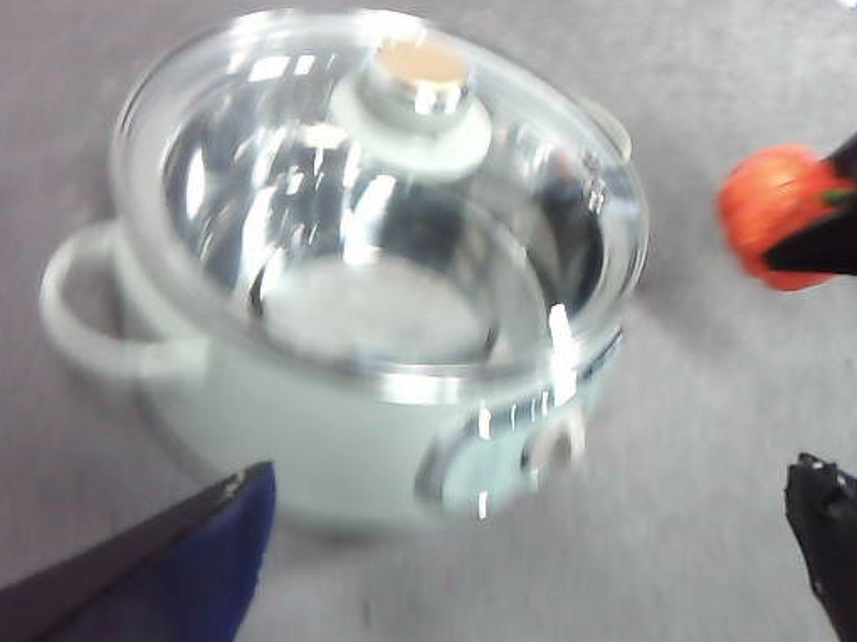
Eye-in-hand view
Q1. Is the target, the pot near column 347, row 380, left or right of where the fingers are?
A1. Relative to my fingers, the pot is on my left.

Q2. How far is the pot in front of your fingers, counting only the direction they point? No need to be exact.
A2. Along the tool axis, the pot sits beyond the tool tip by 146 mm.

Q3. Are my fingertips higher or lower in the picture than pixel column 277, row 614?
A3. The fingertips are higher in the picture.

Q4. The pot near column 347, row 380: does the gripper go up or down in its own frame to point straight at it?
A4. To aim directly at the pot near column 347, row 380, the end effector must shift, in its own frame, down.

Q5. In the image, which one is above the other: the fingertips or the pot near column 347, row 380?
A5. In the image, the pot near column 347, row 380 is above the fingertips.

